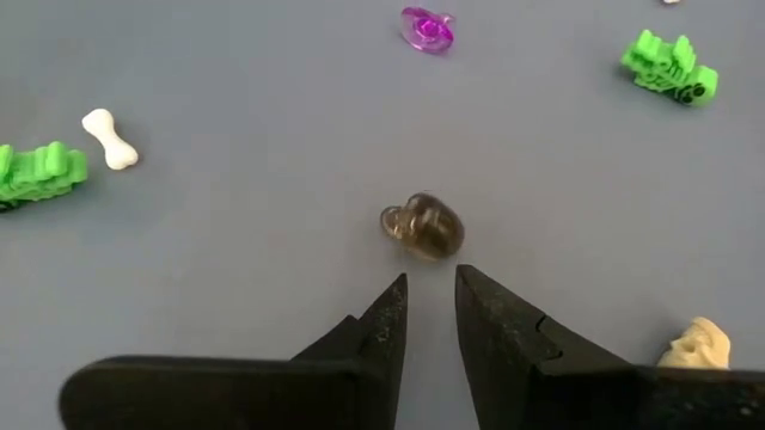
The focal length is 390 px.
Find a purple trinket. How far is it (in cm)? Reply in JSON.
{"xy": [427, 29], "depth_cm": 15.3}
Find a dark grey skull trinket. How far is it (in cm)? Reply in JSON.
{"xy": [426, 227], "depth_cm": 11.1}
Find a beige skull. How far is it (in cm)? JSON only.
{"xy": [697, 346], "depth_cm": 10.2}
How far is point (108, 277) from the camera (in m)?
0.12
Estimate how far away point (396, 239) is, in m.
0.12
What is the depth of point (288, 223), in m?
0.12
